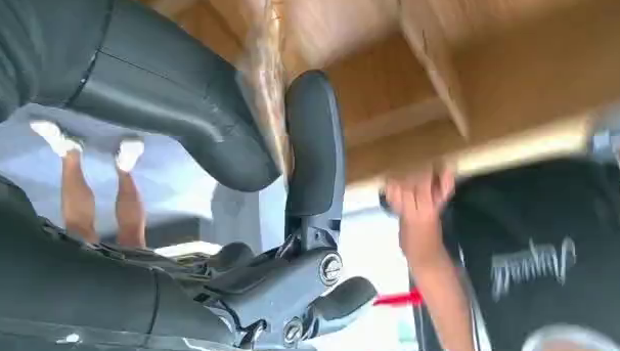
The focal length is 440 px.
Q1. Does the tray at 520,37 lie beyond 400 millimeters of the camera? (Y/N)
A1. N.

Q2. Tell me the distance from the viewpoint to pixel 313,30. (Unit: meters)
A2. 0.243

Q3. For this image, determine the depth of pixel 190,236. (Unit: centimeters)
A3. 297.6

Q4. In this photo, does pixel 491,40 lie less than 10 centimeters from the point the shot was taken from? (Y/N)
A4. N.

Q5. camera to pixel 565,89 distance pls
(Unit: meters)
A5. 0.221

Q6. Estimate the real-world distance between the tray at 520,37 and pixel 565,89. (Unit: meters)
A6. 0.038

